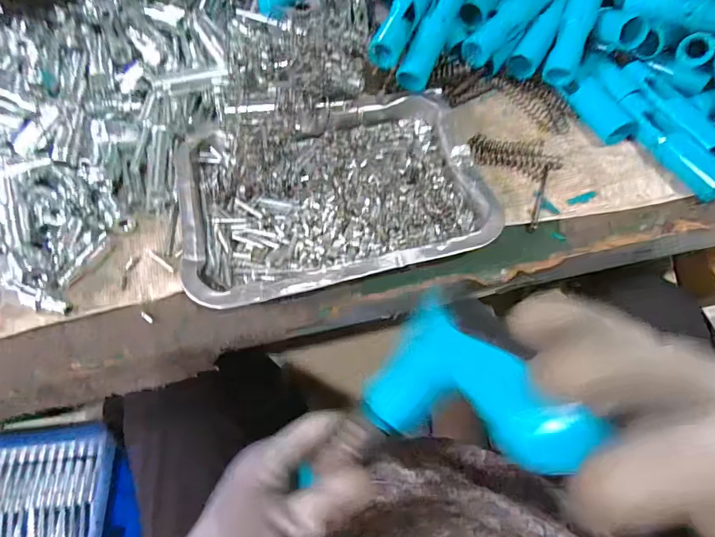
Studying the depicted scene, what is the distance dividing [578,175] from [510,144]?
0.069 meters

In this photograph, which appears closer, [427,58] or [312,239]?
[312,239]

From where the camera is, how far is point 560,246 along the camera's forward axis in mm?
370

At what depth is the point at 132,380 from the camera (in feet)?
1.135

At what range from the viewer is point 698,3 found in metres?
0.386

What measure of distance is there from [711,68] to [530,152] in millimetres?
193

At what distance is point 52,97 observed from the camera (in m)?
0.386

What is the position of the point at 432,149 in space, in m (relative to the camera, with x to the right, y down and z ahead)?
(0.071, -0.113, 0.412)

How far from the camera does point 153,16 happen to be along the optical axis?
445 millimetres

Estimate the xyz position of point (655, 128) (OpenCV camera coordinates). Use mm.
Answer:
(275, -129, 400)

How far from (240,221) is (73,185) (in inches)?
5.88

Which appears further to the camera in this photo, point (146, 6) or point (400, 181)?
point (146, 6)

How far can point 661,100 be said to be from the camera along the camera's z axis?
0.415 metres

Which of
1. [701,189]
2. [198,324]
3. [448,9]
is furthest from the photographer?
[448,9]

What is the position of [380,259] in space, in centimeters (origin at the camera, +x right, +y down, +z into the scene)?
(1.8, -0.7, 33.2)

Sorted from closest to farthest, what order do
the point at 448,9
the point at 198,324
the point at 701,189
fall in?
the point at 198,324, the point at 701,189, the point at 448,9

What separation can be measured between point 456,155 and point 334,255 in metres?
0.143

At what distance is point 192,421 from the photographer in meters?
0.450

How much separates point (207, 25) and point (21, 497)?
610mm

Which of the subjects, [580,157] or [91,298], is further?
[580,157]

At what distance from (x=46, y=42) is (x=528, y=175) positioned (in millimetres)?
455

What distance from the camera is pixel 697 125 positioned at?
0.399m

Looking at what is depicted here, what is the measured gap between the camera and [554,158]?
41.1 cm
